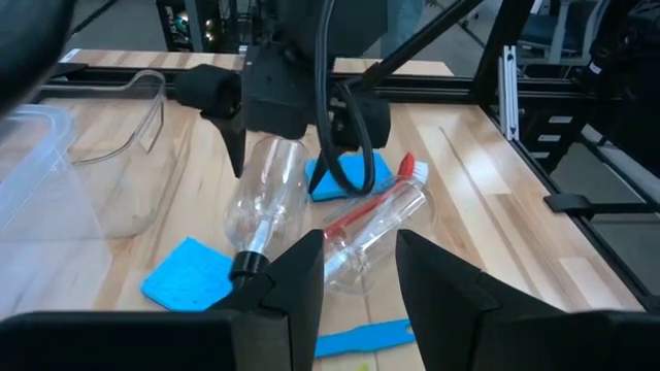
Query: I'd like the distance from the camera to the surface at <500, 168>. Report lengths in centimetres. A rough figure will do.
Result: The depth is 47 centimetres.
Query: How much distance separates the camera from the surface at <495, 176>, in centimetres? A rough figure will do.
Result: About 46 centimetres from the camera.
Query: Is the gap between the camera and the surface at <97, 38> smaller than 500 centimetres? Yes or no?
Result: Yes.
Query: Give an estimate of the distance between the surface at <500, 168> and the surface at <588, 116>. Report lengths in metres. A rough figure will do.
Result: Around 0.32 metres, point to point.
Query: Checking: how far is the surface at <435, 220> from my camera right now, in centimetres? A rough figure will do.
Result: It's 39 centimetres away.
